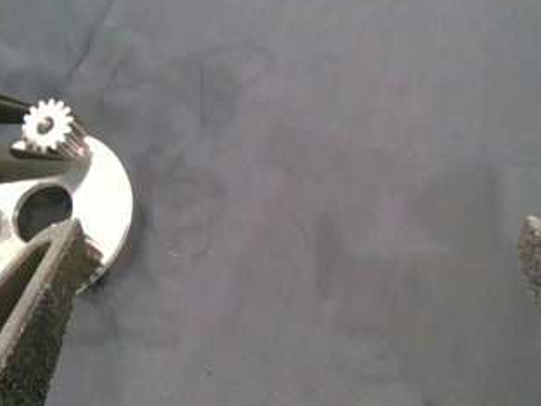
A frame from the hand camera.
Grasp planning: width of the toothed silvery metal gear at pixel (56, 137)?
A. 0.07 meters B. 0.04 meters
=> B. 0.04 meters
